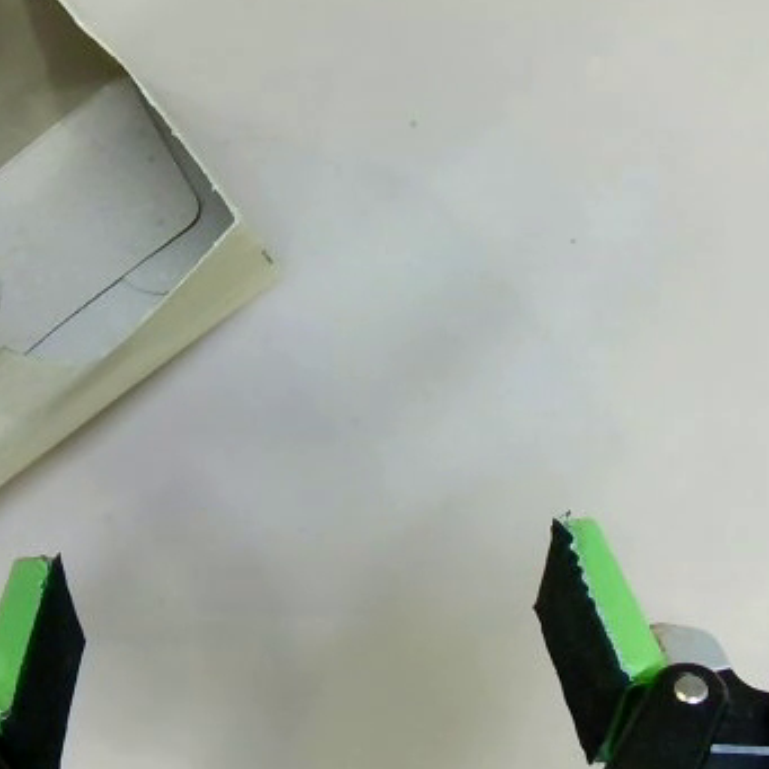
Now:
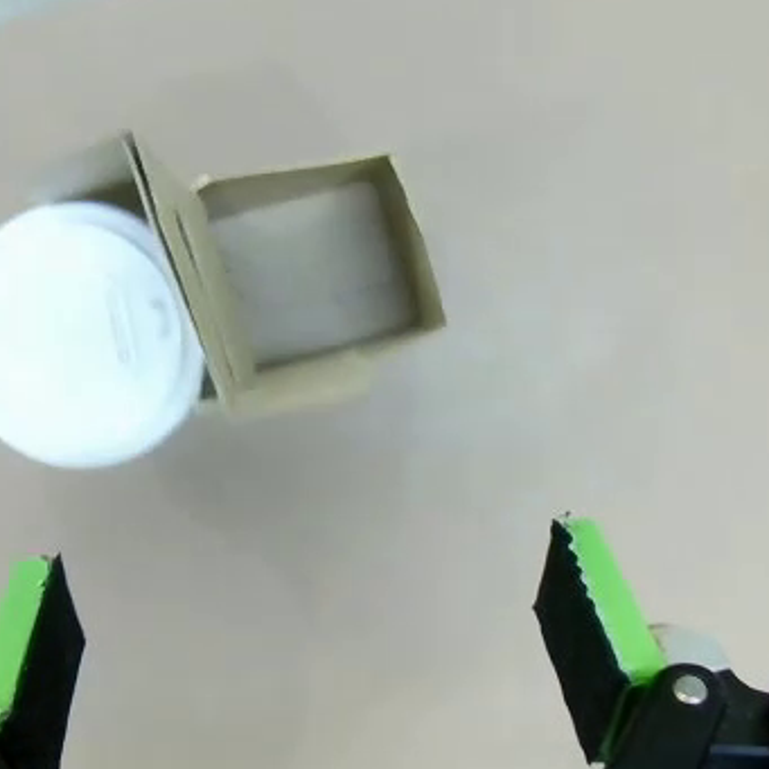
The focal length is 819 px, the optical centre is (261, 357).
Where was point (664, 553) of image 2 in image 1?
out of view
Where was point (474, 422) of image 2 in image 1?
[438, 400]
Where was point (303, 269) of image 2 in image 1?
[59, 256]
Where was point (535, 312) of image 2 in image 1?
[469, 170]
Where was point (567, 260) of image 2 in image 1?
[487, 67]
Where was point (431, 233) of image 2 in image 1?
[242, 114]
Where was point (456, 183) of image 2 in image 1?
[255, 25]
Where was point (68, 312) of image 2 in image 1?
out of view
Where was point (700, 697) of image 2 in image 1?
on the gripper
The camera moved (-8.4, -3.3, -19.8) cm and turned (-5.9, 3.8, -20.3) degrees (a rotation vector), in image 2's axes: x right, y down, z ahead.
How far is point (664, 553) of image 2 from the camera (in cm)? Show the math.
Match in image 1: out of view, so can't triangulate
Depth: about 42.8 cm
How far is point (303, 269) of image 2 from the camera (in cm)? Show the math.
Match in image 1: (59, 256)
Lens distortion: small
With the camera's turn undone = (59, 256) rotated by (5.9, -3.8, 20.3) degrees = (61, 91)
Disparity in x = 61 - 303 = -242 px
Pixels from centre = 61 - 261 = -200 px
Depth = (focal length * move right - pixels from centre * move ahead) / disparity = (819 * (-8.4) - (-200) * (-19.8)) / (-242) = (-6879.6 - 3960) / (-242) = -10839.6 / (-242) = 44.8 cm
